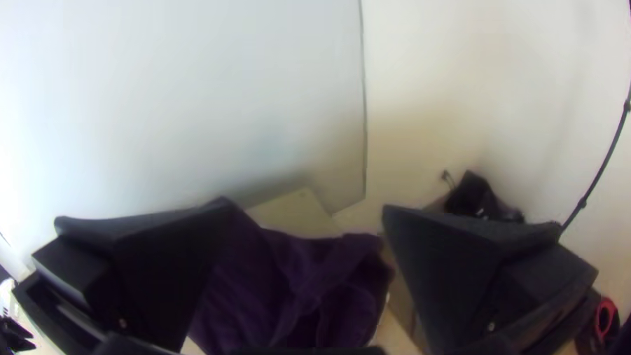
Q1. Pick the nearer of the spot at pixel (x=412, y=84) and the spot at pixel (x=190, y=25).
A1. The spot at pixel (x=190, y=25).

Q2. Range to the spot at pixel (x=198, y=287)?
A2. 7.4cm.

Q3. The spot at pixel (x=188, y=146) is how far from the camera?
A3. 55.3cm.

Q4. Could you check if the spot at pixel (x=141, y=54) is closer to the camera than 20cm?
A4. No.

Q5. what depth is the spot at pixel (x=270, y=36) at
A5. 47.6cm.

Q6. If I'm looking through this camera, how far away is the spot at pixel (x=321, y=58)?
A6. 56.5cm.

